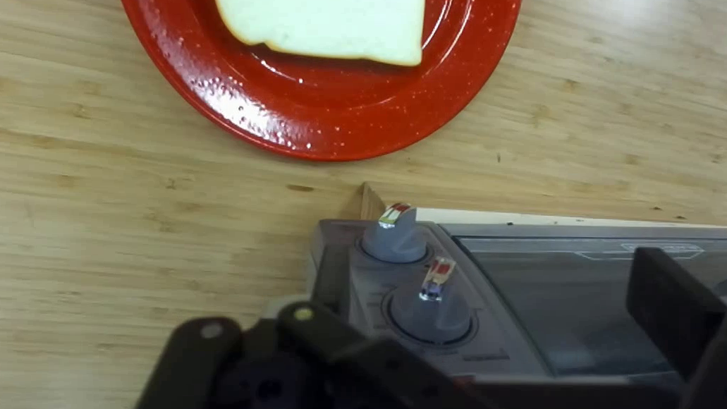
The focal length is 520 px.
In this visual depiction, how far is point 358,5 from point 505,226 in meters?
0.170

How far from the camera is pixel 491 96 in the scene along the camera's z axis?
0.385 meters

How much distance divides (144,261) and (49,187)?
7.5cm

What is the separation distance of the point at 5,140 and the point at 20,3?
82 mm

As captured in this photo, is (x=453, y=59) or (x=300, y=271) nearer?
(x=453, y=59)

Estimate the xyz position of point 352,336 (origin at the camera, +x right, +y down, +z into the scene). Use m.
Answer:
(-0.002, 0.027, 0.107)

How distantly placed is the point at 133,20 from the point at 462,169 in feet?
0.791

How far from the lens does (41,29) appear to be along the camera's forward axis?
0.316 meters

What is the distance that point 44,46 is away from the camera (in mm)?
319

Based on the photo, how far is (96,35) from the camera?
32.2 cm

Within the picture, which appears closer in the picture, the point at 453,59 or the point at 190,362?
the point at 190,362

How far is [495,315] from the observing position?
0.228 metres

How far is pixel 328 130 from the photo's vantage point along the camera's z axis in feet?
1.152

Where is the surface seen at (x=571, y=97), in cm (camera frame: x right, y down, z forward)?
(16.5, -8.5, 39.9)

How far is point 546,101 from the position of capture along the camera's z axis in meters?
0.396

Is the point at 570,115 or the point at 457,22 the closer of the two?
the point at 457,22

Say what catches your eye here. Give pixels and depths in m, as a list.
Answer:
- plate [340, 124]: 0.353 m
- bread slice [326, 2]: 0.324 m

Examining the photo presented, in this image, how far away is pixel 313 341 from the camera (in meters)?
0.106
